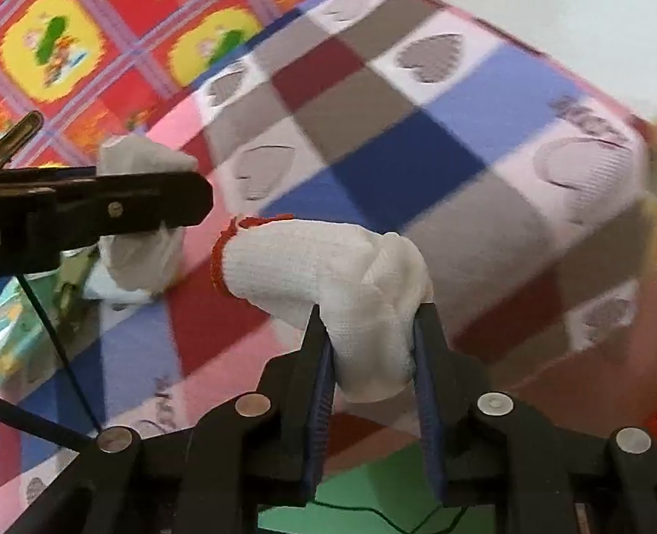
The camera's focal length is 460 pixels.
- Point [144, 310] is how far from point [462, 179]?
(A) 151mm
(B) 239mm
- (B)
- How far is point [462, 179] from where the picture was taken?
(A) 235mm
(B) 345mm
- (A)
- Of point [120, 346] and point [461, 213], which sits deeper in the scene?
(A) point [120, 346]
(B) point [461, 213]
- (A)
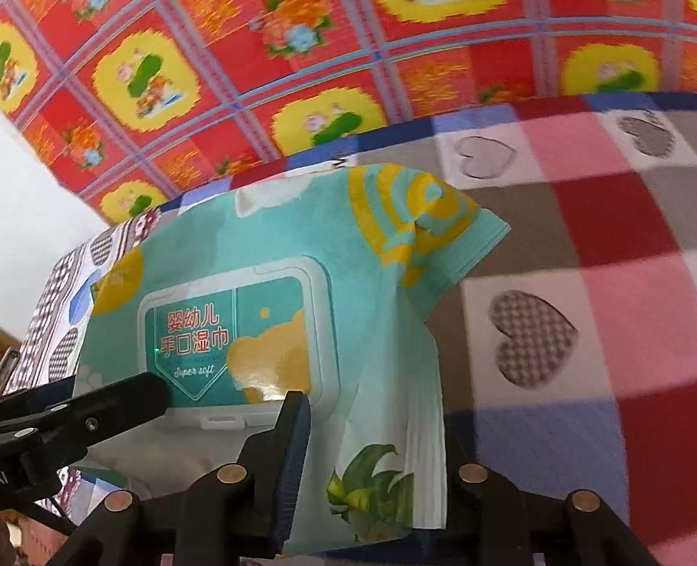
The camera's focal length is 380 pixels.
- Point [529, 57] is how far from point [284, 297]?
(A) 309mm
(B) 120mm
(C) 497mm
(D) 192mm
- (A)
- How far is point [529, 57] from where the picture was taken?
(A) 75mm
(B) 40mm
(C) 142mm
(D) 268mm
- (D)
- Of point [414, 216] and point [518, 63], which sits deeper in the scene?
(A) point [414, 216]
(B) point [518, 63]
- (B)
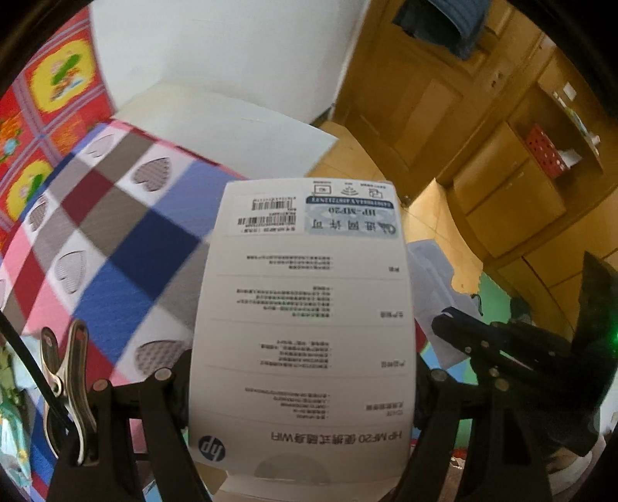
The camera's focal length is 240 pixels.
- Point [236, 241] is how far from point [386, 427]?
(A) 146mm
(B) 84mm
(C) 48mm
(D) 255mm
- (B)
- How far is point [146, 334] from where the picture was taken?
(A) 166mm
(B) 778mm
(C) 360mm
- (A)
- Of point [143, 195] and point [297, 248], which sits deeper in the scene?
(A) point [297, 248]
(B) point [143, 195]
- (B)
